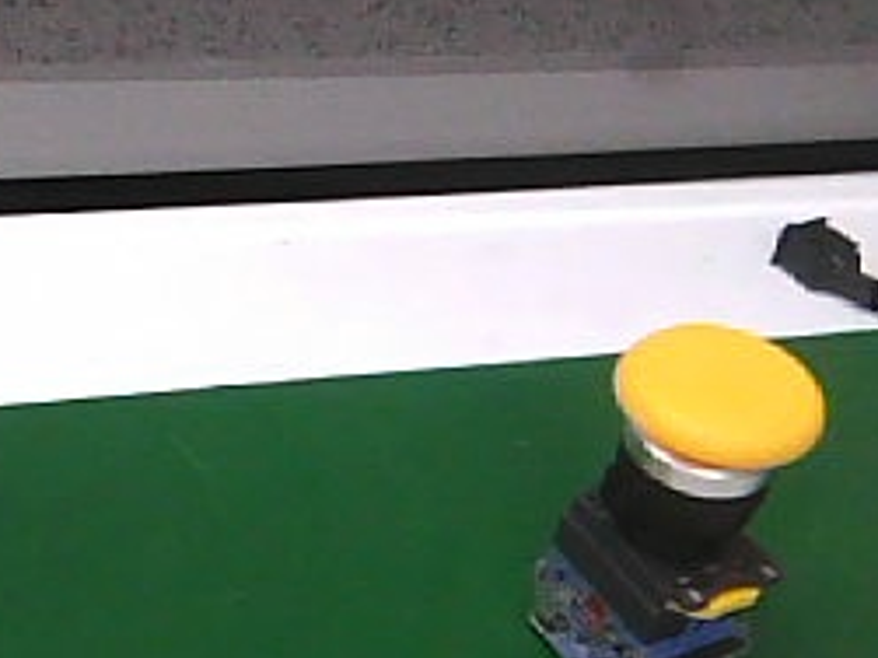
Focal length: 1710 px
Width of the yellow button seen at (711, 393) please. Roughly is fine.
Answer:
37 mm.
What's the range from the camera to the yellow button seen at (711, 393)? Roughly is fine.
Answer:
307 mm.
